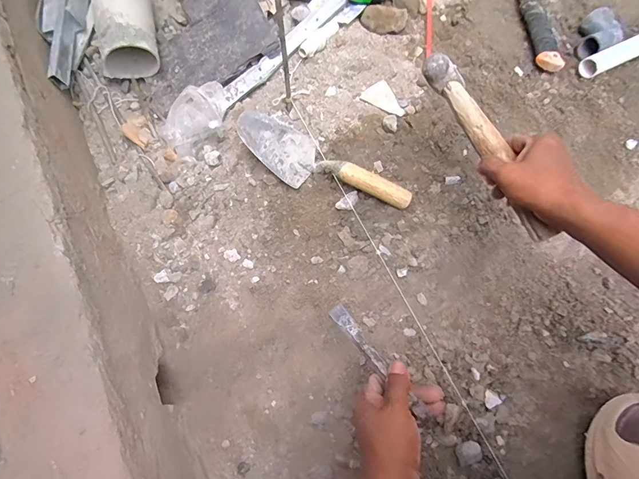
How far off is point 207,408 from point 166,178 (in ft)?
1.144

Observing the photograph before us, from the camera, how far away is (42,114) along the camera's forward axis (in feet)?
1.595

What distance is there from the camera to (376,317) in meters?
0.573

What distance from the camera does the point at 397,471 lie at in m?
0.347

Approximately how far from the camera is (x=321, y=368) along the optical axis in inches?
20.82

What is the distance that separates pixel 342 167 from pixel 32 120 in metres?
0.413

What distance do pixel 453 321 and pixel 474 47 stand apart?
19.00 inches

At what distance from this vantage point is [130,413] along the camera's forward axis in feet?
1.232

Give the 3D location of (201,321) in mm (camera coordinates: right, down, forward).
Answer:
(-175, 121, 546)

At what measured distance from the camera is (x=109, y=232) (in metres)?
0.523

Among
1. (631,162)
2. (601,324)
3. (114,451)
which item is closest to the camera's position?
(114,451)

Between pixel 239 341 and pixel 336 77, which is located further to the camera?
pixel 336 77

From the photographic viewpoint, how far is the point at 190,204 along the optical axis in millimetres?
563

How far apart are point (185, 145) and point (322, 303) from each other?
0.321m

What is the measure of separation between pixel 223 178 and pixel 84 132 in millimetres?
263

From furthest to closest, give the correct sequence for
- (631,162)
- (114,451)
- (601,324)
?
(631,162), (601,324), (114,451)

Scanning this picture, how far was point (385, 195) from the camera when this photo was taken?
57.5 cm

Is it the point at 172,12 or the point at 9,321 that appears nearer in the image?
the point at 9,321

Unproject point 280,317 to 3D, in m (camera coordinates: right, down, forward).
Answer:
(-0.059, 0.117, 0.556)

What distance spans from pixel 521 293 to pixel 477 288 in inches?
2.27

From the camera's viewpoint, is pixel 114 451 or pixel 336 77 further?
pixel 336 77

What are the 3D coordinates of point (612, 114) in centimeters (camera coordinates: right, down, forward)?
(46.4, -19.9, 62.4)

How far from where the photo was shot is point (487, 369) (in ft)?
1.738
